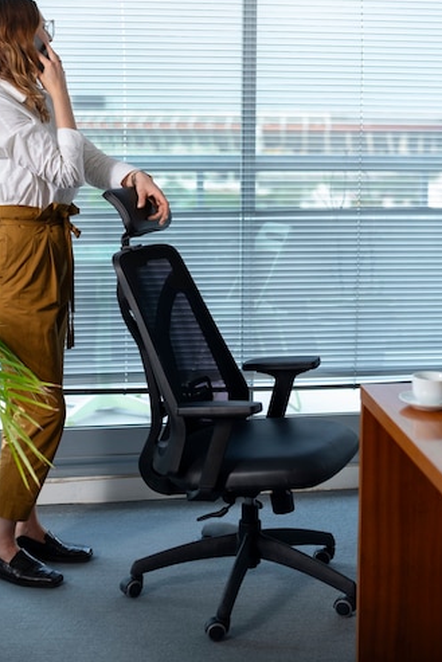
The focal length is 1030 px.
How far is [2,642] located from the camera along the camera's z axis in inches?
104

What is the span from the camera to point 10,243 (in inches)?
115

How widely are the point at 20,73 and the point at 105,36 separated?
73cm

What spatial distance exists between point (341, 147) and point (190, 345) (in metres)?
1.19

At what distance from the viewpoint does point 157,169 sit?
363 centimetres

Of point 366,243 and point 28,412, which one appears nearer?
point 28,412

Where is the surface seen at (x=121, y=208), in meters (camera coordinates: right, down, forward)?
(-0.26, -0.32, 2.72)

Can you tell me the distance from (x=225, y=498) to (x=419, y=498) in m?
0.59

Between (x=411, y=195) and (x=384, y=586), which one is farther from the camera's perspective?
(x=411, y=195)

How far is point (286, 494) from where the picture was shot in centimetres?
284

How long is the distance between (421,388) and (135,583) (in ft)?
3.83

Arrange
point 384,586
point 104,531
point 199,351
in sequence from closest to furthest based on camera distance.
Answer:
point 384,586 < point 199,351 < point 104,531

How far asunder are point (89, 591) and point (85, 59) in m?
1.78

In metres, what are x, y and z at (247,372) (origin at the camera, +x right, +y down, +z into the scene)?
(0.10, 0.16, 3.85)

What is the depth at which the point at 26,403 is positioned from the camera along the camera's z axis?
9.77 ft

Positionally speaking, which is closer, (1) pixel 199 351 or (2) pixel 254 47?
(1) pixel 199 351

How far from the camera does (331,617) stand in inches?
109

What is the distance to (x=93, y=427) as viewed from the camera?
3.74m

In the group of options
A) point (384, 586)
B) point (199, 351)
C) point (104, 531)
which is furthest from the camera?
point (104, 531)

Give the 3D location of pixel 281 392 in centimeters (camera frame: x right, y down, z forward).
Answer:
(18, 18, 304)

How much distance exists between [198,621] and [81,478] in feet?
3.59

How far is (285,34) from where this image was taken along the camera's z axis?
3.61 m

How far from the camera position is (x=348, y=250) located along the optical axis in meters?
3.76
